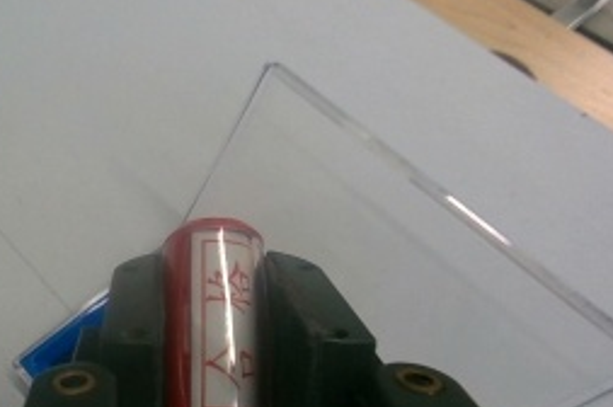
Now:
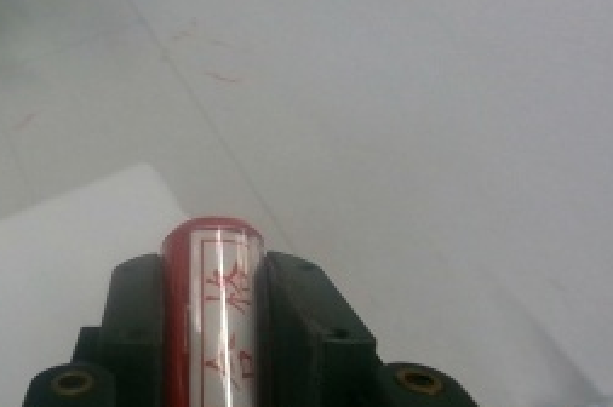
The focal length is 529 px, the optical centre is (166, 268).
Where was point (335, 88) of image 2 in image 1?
out of view
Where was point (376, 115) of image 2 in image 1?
[20, 52]
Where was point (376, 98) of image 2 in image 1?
[20, 38]
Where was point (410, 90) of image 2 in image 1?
[49, 28]
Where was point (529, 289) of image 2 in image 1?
[147, 165]
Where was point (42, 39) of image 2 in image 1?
out of view
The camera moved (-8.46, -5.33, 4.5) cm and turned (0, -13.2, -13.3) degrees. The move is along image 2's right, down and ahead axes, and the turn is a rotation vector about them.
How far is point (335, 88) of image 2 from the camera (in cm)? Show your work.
Same point in image 1: out of view, so can't triangulate
Depth ≈ 26.2 cm
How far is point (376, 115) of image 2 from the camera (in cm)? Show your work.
Same point in image 1: (20, 52)
Lens distortion: small
With the camera's turn undone = (20, 52) rotated by (0, 13.2, 13.3) degrees = (196, 44)
Parallax in x = 196 - 376 = -180 px
Pixels from centre = 196 - 166 = 30 px
Depth = (focal length × move right - pixels from centre × move ahead) / parallax = (529 × (-8.46) - 30 × 4.5) / (-180) = (-4475.34 - 135) / (-180) = -4610.34 / (-180) = 25.6 cm
